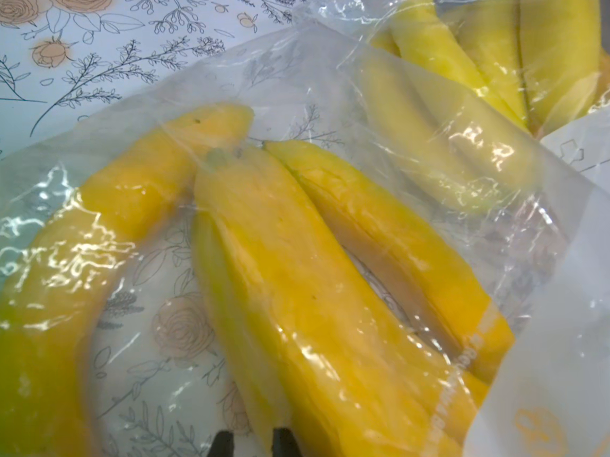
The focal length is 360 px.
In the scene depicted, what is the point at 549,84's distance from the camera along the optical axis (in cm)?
19.9

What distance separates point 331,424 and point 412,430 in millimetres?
19

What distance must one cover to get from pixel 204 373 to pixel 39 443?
6.2cm

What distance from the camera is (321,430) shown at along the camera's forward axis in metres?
0.086

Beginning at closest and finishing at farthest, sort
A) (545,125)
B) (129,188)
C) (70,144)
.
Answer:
(129,188) → (70,144) → (545,125)

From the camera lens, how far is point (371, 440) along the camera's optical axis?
84 millimetres

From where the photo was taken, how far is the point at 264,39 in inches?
9.87

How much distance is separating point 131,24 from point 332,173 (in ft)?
0.540

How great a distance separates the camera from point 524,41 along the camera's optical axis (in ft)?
0.686

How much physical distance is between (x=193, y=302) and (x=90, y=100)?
0.119m

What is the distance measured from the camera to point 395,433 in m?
0.087

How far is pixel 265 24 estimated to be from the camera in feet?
0.848

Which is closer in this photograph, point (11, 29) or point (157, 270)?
point (157, 270)

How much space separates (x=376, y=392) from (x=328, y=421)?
0.046 feet

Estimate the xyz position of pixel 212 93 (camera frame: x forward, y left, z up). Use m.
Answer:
(0.212, 0.057, 0.075)

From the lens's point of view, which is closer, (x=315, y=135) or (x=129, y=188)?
(x=129, y=188)

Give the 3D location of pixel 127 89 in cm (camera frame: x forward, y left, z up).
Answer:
(19.1, 10.1, 7.3)

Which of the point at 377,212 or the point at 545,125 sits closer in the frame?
the point at 377,212

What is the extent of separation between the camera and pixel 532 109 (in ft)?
0.660

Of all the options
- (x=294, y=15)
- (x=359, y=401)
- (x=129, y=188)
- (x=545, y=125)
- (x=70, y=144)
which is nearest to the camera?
(x=359, y=401)

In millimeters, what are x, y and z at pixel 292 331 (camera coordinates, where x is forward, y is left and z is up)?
(94, 4, -26)

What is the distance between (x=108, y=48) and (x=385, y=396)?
0.727 feet

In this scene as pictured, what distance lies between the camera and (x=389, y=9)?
0.223 meters
